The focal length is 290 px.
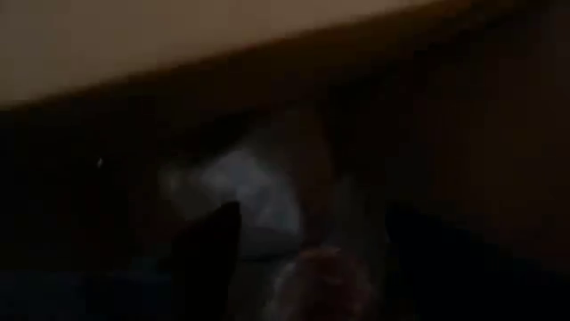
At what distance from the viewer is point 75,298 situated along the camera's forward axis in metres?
0.04

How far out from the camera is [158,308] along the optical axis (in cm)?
4.8

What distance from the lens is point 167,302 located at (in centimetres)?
5.1

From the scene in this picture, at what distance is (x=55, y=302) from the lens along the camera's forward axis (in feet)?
0.12

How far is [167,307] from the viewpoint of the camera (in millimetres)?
51

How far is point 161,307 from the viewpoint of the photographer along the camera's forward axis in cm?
4.9
